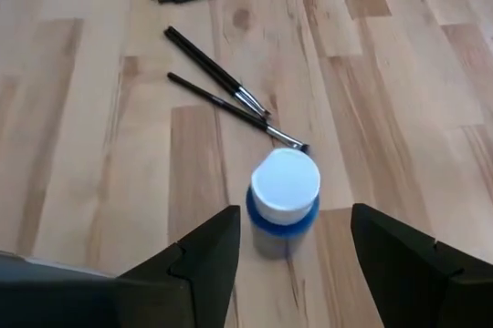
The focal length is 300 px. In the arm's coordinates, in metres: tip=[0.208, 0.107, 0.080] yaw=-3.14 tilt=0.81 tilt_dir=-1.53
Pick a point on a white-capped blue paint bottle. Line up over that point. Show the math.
White-capped blue paint bottle: at (282, 203)
Spot straight below the gripper: (302, 217)
Gap right in the picture: about -0.007 m
Gap up in the picture: about 0.003 m
Picture right, in the arm's axes = (cos(yaw), sin(yaw)) = (cos(-3.14), sin(-3.14)) = (-1.000, -0.002)
Picture up, in the arm's axes = (-sin(yaw), cos(yaw)) = (0.002, -1.000)
Move = gap right * picture right + gap up * picture up = -0.007 * (-1.000, -0.002) + 0.003 * (0.002, -1.000) = (0.007, -0.003) m
Target = tip + move = (0.208, 0.107) + (0.007, -0.003) = (0.215, 0.104) m
Length of the move = sqrt(0.007^2 + (-0.003)^2) = 0.008 m
Lined up before moving (within 0.02 m)? 0.008 < 0.02, so yes
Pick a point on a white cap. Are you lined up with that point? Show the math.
White cap: at (287, 174)
Spot straight below the gripper: (302, 217)
Gap right in the picture: about -0.005 m
Gap up in the picture: about 0.015 m
Picture right, in the arm's axes = (cos(yaw), sin(yaw)) = (cos(-3.14), sin(-3.14)) = (-1.000, -0.002)
Picture up, in the arm's axes = (-sin(yaw), cos(yaw)) = (0.002, -1.000)
Move = gap right * picture right + gap up * picture up = -0.005 * (-1.000, -0.002) + 0.015 * (0.002, -1.000) = (0.005, -0.015) m
Target = tip + move = (0.208, 0.107) + (0.005, -0.015) = (0.213, 0.092) m
Length of the move = sqrt(0.005^2 + (-0.015)^2) = 0.016 m
Lined up (within 0.02 m)? 0.016 < 0.02, so yes
